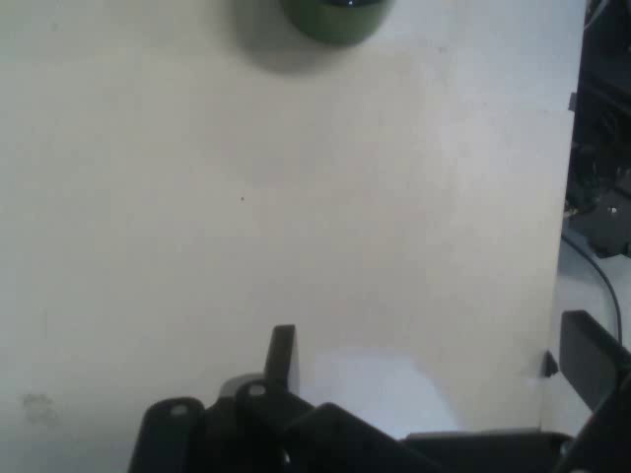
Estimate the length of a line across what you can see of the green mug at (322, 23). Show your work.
Physical size ≈ 6.0 cm
Endpoints: (290, 23), (382, 23)
Apparent size = 382 − 290 = 92 px
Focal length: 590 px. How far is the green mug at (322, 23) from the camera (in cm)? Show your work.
Depth = focal length × physical size ÷ apparent size = 590 × 6.0 ÷ 92 = 38.5 cm
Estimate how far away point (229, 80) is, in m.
0.394
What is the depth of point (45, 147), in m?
0.381
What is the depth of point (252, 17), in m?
0.397
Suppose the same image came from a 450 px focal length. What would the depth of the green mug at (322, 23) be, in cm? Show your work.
Depth = focal length × physical size ÷ apparent size = 450 × 6.0 ÷ 92 = 29.3 cm
